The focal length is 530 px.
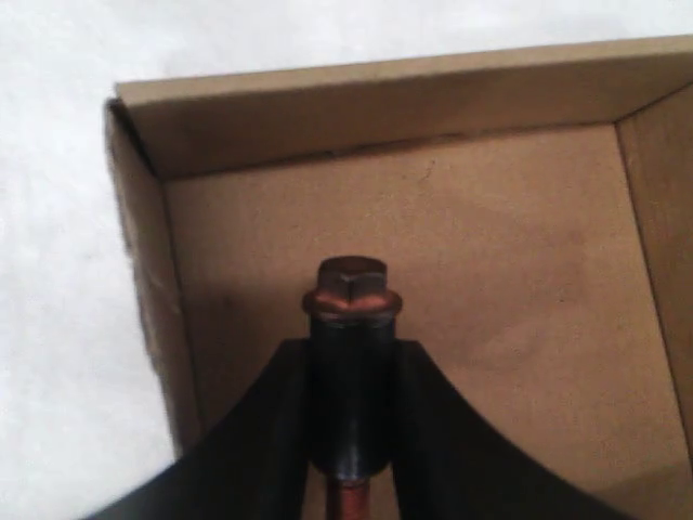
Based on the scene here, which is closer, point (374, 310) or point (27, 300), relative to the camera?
point (374, 310)

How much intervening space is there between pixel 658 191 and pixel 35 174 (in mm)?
192

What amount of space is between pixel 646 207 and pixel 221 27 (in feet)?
0.503

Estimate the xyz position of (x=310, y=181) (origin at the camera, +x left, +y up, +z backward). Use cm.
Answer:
(1.2, 1.7, -16.7)

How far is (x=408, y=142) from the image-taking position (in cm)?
17.6

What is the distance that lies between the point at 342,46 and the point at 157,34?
0.186ft

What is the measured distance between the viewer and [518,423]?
0.169 meters

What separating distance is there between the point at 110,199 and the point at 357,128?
0.072 m

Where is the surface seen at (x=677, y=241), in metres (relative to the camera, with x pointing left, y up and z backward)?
(-0.107, -0.001, -0.176)

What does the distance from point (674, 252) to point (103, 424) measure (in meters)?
0.180

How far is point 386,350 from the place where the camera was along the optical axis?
101 millimetres

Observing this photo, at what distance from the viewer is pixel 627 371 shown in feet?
0.593

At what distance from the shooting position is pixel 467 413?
3.35 inches

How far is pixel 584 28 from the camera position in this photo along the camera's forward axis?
199 mm

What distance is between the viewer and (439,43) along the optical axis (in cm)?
18.3

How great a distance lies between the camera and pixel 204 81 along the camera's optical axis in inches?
4.43

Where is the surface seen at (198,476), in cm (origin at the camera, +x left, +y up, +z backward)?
(1.8, -3.0, -6.7)

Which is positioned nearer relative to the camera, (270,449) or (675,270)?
(270,449)

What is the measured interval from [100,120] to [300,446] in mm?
109

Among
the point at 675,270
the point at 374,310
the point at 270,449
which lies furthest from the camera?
the point at 675,270

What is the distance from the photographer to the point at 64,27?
154 mm

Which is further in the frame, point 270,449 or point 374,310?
point 374,310

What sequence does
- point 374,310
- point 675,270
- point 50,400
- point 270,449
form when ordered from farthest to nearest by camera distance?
point 675,270 → point 50,400 → point 374,310 → point 270,449
